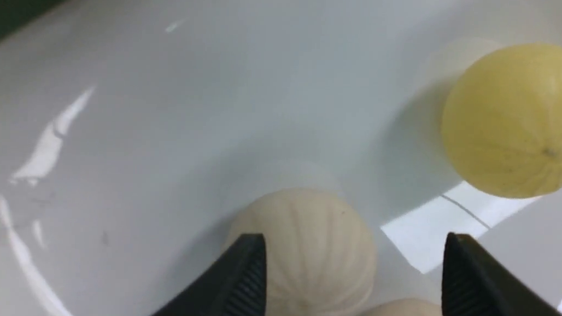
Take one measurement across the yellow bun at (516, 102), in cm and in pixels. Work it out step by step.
Physical span ≈ 5.0 cm
Edge pixels: (493, 51), (557, 190)
Apparent span = √((557 - 493)² + (190 - 51)²) = 153 px
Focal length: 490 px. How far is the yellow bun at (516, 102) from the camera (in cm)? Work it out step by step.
Distance from the camera = focal length · physical span / apparent span = 490 · 5.0 / 153 = 16.0 cm
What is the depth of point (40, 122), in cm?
15.0
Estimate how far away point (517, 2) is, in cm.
18.5
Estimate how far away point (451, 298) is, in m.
0.108
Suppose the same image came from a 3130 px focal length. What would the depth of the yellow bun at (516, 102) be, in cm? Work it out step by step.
Distance from the camera = focal length · physical span / apparent span = 3130 · 5.0 / 153 = 102.3 cm
